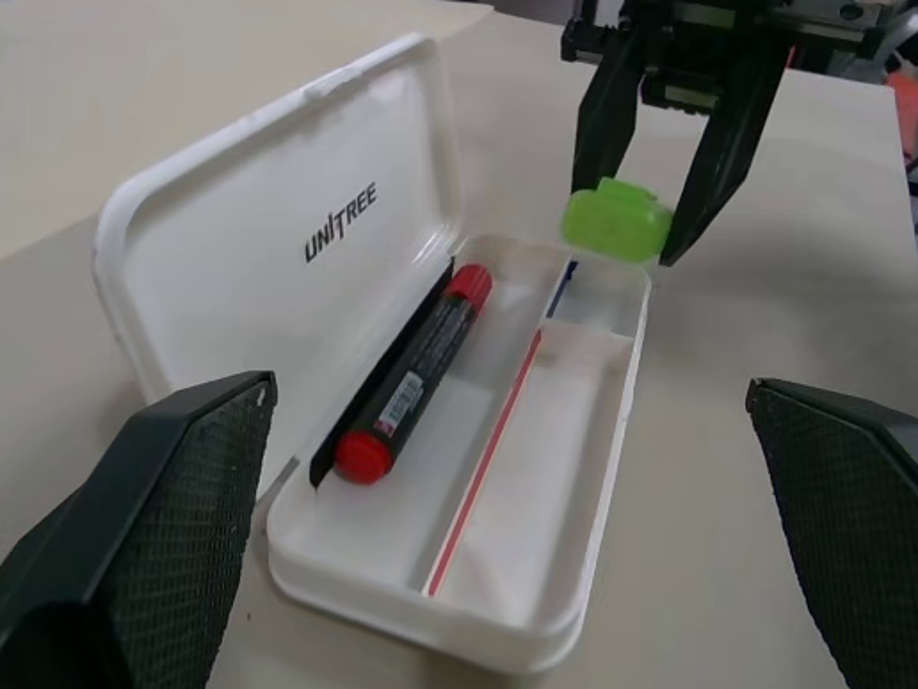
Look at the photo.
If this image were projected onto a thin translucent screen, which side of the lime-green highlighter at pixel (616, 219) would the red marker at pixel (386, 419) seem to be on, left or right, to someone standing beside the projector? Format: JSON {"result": "left"}
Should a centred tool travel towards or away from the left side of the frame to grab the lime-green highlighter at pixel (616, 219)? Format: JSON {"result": "away from"}
